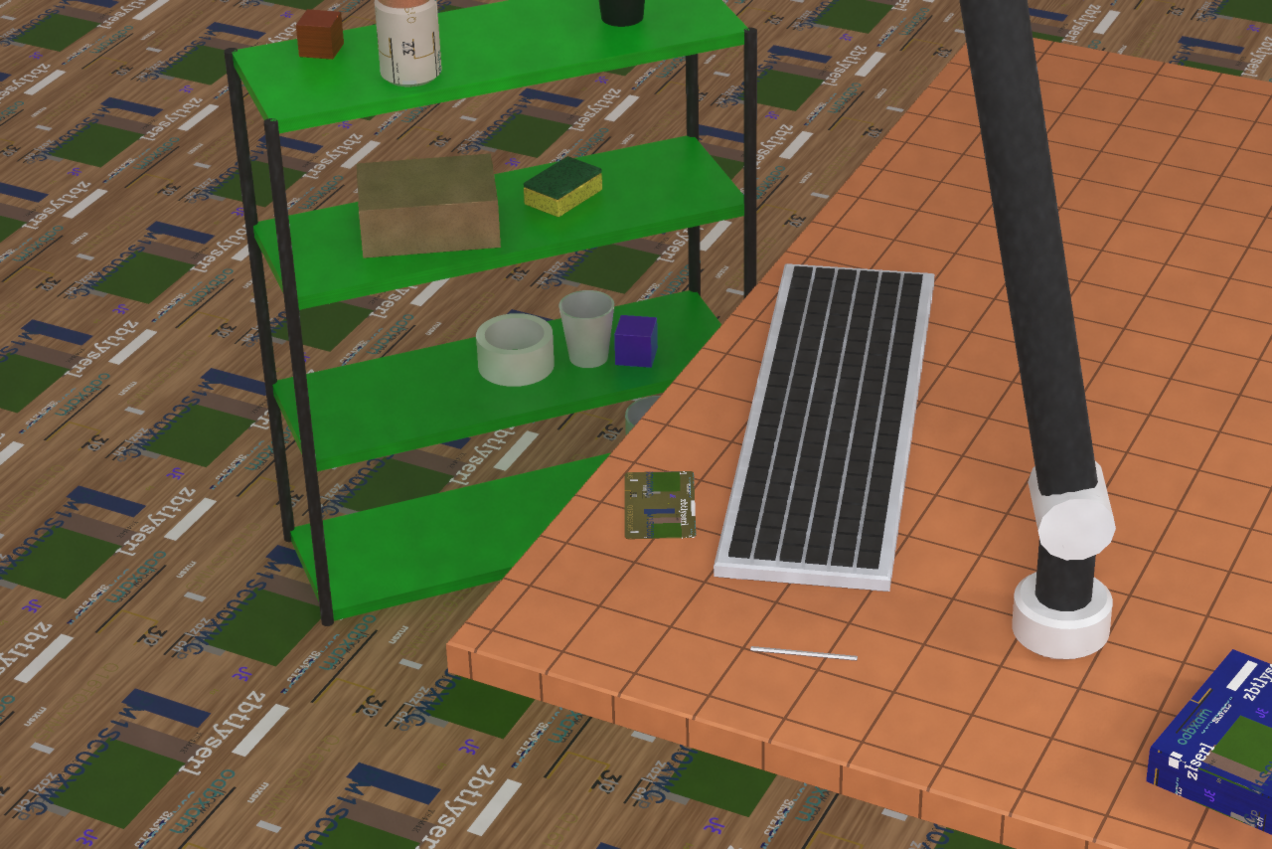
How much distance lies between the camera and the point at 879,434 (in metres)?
2.079

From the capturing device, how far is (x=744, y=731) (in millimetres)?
1816

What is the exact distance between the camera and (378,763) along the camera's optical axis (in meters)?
3.155

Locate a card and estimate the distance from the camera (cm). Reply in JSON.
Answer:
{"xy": [660, 505], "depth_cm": 203.3}

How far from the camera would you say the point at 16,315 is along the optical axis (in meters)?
4.011

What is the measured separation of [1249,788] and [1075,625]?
0.190m

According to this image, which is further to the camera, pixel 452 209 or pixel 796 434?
pixel 452 209

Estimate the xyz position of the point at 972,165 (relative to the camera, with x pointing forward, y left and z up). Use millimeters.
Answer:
(2465, -313, 241)

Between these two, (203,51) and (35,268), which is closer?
(35,268)

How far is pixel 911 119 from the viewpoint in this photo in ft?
8.340

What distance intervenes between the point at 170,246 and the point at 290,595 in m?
0.945

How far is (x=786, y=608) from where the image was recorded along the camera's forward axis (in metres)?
1.926

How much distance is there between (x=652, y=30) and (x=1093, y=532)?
4.812 feet

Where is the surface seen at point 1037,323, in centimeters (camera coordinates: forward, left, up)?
(172.5, -26.2, 6.6)

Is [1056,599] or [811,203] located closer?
[1056,599]

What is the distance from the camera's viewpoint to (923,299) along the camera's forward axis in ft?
7.367

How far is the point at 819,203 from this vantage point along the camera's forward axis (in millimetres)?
4236

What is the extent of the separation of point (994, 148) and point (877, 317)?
0.569m
